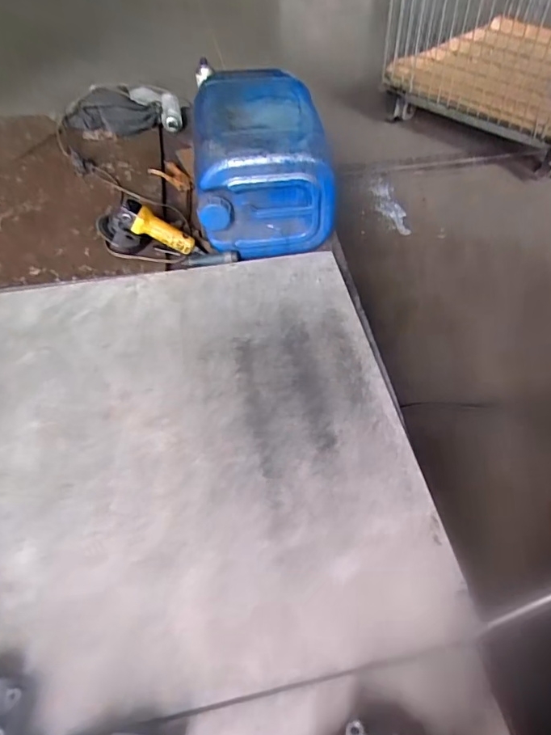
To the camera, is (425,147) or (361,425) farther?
(425,147)

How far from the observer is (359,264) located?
72.19 inches

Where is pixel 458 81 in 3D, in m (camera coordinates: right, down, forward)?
(0.868, -1.348, 2.213)

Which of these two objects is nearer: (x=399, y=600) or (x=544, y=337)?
(x=399, y=600)

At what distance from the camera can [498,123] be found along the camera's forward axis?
2.07 m

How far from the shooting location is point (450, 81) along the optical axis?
7.344 feet

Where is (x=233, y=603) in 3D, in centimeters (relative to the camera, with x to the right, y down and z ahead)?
(-5.2, 30.4, 60.6)

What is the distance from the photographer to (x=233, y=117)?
0.98 metres

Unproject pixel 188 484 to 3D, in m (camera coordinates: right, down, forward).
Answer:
(-0.129, 0.177, 0.719)

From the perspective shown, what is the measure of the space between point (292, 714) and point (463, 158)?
7.943ft

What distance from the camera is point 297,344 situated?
2.944 feet

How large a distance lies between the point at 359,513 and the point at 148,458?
33.7 centimetres

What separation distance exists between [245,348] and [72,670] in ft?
1.77

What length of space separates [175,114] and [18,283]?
2.459 feet

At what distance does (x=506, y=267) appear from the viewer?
6.348ft

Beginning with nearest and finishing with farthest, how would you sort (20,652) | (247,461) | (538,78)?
(20,652), (247,461), (538,78)

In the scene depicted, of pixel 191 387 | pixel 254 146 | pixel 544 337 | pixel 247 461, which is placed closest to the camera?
pixel 247 461

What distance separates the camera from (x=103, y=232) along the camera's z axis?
3.402 feet

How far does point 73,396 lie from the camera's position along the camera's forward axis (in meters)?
0.84

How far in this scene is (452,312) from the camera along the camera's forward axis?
71.22 inches

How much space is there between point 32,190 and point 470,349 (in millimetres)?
1447

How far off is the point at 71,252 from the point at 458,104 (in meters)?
1.99

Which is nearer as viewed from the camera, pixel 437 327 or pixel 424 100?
pixel 437 327
